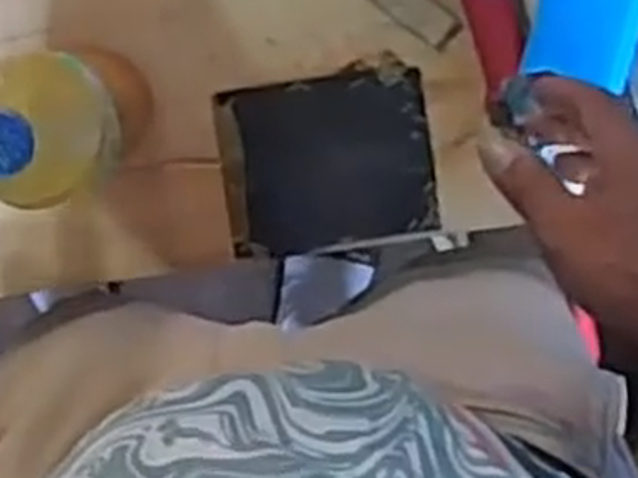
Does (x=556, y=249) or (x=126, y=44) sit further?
(x=126, y=44)

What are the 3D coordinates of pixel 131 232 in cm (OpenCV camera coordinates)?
(-12.8, -0.5, 82.2)

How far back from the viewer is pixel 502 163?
1.873 ft

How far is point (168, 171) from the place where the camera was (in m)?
0.813

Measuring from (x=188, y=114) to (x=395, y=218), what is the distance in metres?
0.154

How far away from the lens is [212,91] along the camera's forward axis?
802 mm

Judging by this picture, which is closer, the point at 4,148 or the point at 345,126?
the point at 4,148

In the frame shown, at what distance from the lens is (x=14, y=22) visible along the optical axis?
787 mm

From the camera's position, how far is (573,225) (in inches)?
21.09

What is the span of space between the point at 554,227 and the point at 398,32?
29.6 centimetres

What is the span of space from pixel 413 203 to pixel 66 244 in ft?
0.787

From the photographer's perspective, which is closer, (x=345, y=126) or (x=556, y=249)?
(x=556, y=249)

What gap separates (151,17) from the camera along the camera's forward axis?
0.786 m

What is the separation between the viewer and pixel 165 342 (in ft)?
2.235

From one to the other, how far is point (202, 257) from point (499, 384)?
11.13 inches

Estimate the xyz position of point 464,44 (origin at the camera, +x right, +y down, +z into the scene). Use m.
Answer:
(0.094, -0.128, 0.802)

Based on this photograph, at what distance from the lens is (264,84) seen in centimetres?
80.2

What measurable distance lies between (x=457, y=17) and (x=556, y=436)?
0.320 m

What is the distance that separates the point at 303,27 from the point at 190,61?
77mm

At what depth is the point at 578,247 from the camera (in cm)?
52.8

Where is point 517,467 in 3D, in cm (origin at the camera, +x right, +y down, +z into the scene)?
(6.9, 8.0, 44.0)
